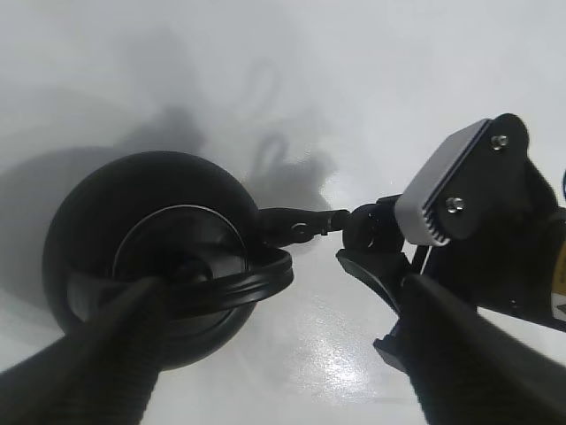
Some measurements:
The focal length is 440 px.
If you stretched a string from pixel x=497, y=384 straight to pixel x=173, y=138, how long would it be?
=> 28.0 centimeters.
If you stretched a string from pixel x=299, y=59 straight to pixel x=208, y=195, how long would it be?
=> 17.2 centimeters.
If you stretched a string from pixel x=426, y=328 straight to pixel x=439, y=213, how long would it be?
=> 9.3 centimeters.
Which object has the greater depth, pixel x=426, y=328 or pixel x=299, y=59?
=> Pixel x=299, y=59.
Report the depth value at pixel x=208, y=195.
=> 24.6 centimeters.
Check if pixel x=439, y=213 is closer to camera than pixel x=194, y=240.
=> Yep.
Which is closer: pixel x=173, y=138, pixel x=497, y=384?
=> Pixel x=497, y=384.
